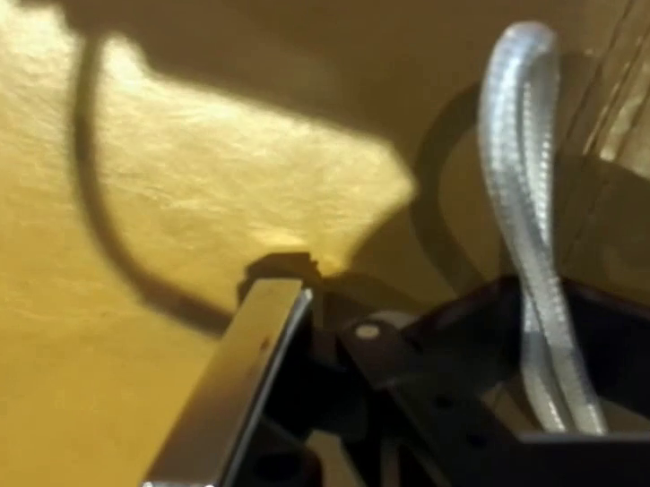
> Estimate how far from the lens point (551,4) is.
Maybe 0.127 m.
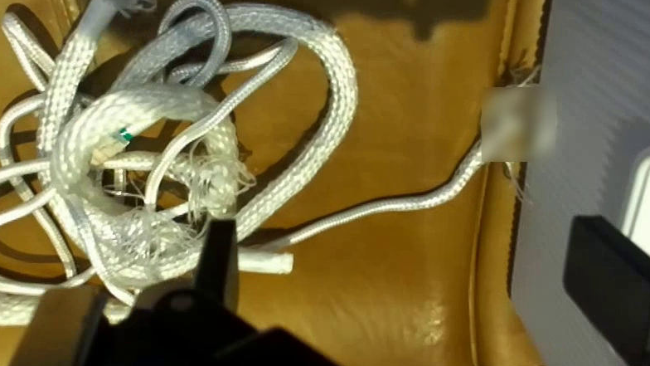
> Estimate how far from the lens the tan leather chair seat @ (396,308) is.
Maybe 0.399 m.
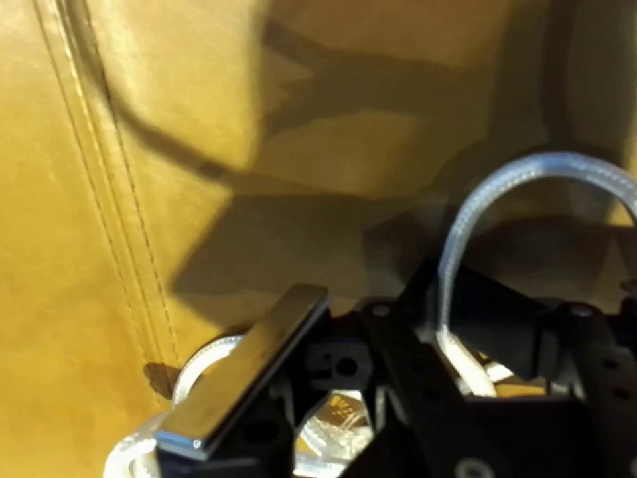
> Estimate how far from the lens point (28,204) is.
Maybe 0.151 m.
